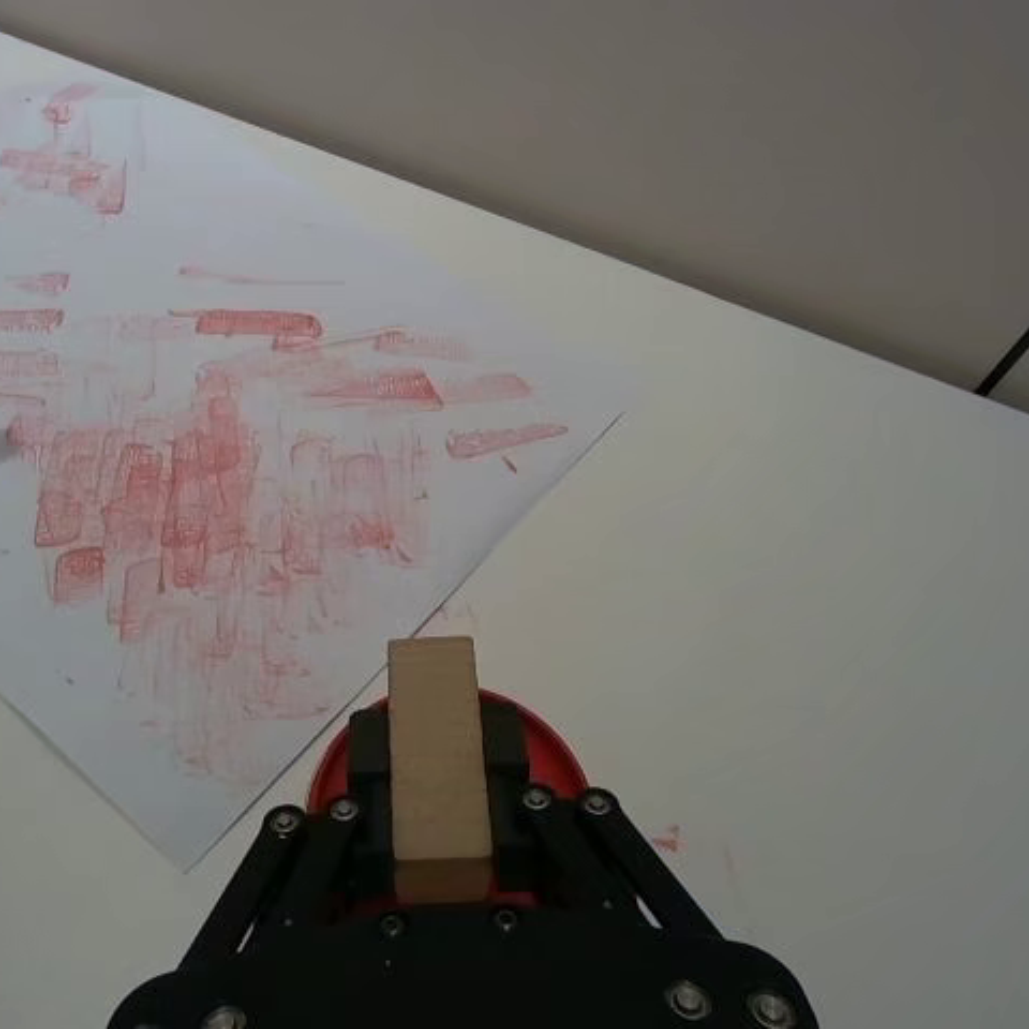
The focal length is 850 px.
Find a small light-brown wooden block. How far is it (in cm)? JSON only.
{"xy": [440, 804], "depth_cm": 14.4}
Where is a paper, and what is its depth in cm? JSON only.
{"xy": [179, 438], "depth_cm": 25.7}
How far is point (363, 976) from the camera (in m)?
0.103
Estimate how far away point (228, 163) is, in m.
0.348
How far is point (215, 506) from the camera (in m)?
0.243
